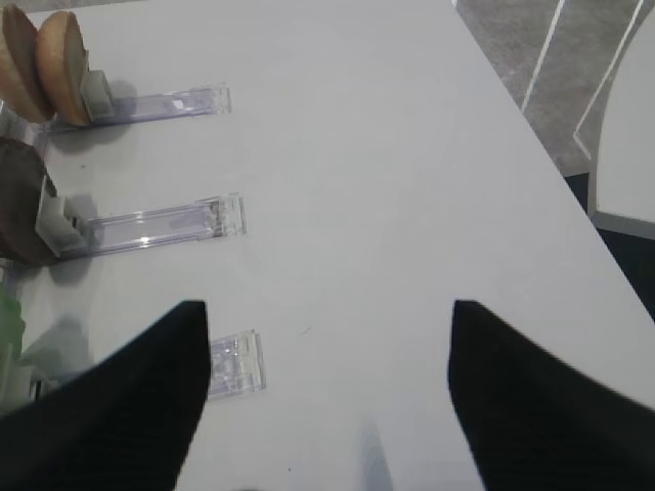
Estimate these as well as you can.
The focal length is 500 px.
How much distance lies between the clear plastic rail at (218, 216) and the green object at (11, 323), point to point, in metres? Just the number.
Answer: 0.16
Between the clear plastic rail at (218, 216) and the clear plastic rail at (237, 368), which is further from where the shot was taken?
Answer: clear plastic rail at (218, 216)
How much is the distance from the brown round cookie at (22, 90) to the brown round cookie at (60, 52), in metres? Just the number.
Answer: 0.04
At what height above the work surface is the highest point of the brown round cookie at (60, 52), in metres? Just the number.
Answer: 0.09
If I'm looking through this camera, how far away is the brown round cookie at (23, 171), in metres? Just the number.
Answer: 0.35
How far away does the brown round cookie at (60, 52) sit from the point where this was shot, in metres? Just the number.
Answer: 0.40
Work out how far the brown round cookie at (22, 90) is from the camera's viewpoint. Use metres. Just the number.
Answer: 0.39
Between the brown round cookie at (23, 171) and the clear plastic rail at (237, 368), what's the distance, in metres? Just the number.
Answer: 0.20
